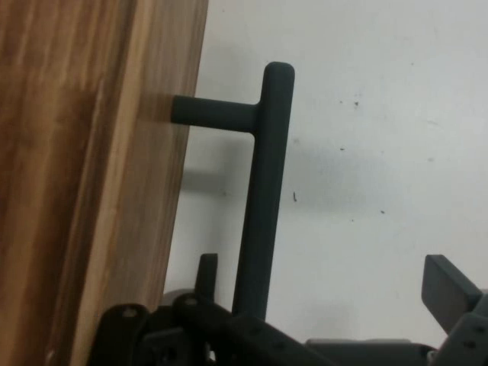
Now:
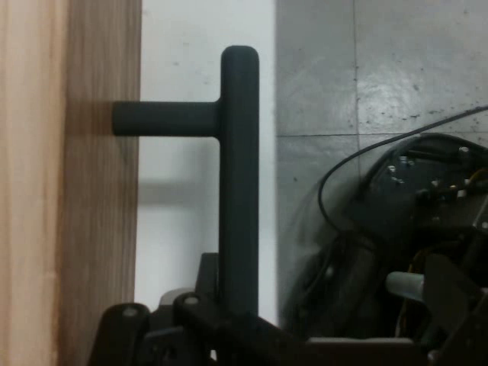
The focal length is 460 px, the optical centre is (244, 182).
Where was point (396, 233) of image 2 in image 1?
out of view
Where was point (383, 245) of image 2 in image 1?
out of view
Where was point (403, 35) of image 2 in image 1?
out of view
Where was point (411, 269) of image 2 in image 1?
out of view
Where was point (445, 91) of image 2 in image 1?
out of view
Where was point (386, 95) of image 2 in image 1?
out of view
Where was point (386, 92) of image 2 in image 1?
out of view
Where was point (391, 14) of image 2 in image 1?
out of view
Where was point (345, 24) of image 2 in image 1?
out of view
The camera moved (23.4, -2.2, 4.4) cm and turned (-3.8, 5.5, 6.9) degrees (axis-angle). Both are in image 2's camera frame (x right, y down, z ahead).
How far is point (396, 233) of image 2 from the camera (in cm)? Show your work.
Match in image 1: out of view, so can't triangulate
Estimated depth ≈ 65.3 cm
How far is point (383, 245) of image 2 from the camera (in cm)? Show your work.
Match in image 1: out of view, so can't triangulate
Estimated depth ≈ 64.9 cm
